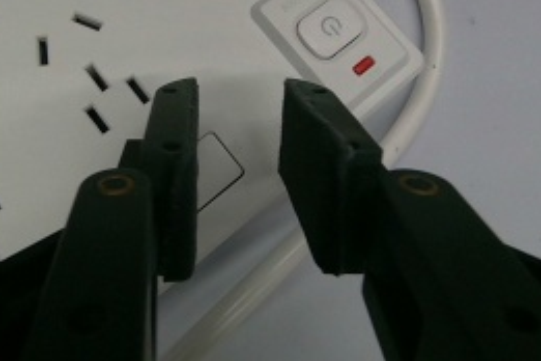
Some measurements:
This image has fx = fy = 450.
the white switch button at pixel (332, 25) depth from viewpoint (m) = 0.120
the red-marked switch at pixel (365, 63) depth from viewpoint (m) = 0.120
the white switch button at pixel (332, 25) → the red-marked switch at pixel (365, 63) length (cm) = 1.3
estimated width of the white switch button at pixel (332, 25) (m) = 0.012
